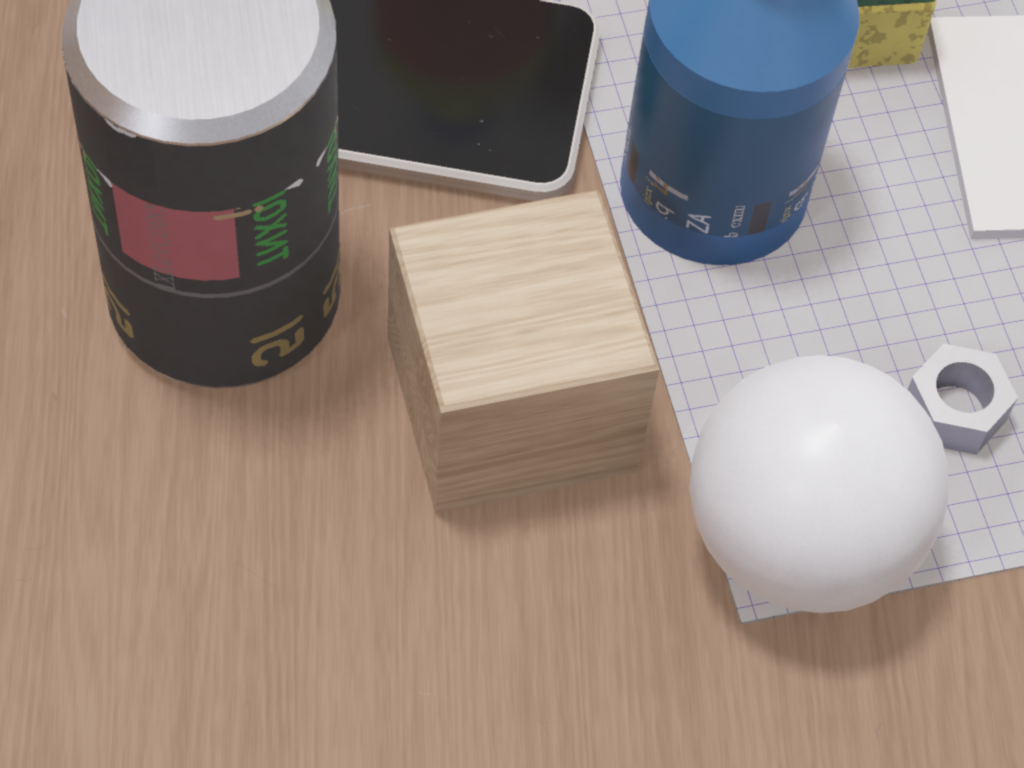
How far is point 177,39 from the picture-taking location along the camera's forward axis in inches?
21.76

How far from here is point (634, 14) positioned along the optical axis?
2.362ft

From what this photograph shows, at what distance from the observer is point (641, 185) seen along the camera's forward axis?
26.09 inches

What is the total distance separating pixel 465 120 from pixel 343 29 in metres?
0.050

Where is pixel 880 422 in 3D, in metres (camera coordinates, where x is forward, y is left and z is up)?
(0.574, -0.092, -0.010)

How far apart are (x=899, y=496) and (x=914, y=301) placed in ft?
0.375

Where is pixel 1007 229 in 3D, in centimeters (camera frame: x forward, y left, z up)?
(68.0, -14.6, 4.5)

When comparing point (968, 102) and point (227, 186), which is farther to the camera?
point (968, 102)

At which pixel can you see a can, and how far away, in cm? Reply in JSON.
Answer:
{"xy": [211, 178], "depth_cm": 55.5}

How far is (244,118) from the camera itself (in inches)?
21.40

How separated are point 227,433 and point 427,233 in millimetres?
84

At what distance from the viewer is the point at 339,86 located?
0.689 metres

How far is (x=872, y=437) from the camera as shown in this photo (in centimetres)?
57.1

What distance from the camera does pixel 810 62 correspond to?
0.603m

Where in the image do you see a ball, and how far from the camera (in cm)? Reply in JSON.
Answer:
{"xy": [819, 484], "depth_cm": 56.7}

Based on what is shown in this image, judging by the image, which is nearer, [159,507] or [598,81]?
[159,507]

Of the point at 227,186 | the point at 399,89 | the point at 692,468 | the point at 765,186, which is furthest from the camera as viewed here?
the point at 399,89

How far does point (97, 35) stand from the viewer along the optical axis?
552mm

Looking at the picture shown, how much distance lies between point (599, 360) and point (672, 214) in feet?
0.280
